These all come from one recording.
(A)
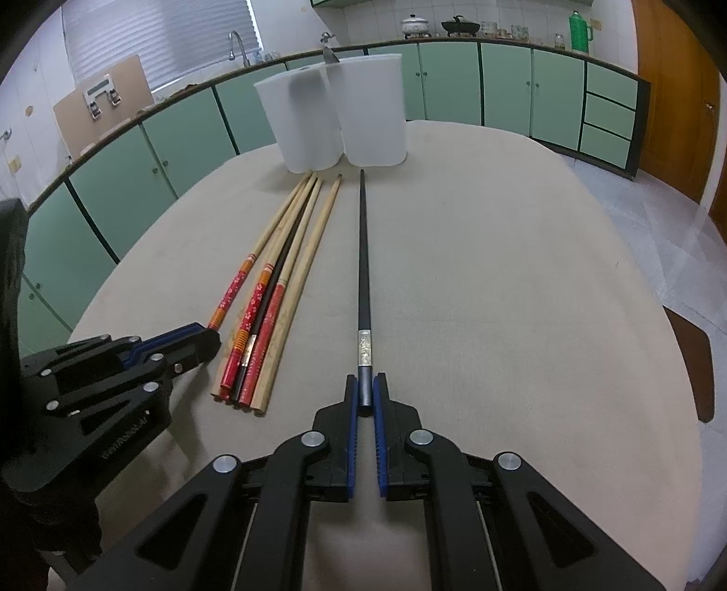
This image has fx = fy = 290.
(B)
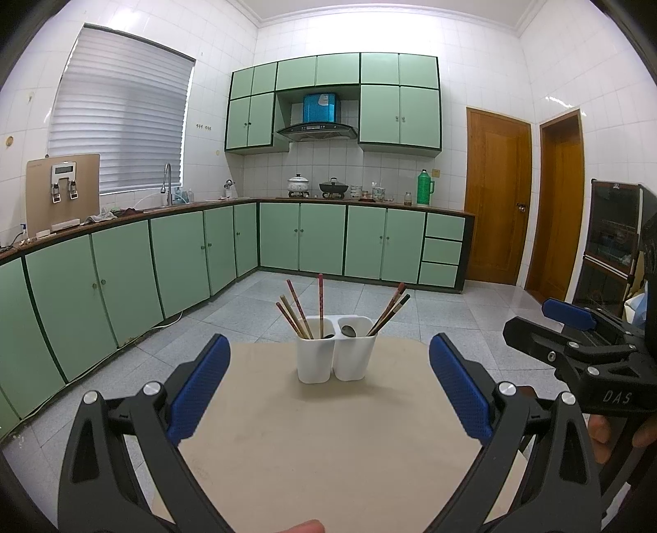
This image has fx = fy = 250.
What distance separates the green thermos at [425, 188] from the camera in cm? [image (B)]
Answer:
211.1 centimetres
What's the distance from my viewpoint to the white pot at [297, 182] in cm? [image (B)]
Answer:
255.5 centimetres
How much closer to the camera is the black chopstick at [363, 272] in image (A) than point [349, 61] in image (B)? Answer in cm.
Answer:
175.0 centimetres
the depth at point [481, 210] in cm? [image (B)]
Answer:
245.2 centimetres
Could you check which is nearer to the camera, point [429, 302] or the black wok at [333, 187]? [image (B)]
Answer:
point [429, 302]
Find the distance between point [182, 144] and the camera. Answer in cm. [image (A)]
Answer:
107.7 centimetres
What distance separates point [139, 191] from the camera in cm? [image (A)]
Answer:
99.8 centimetres
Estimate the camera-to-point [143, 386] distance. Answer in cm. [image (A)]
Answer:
8.5 centimetres
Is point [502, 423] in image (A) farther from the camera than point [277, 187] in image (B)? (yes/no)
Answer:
no
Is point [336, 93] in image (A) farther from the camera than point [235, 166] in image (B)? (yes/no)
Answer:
no
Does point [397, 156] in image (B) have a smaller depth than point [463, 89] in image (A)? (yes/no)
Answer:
no
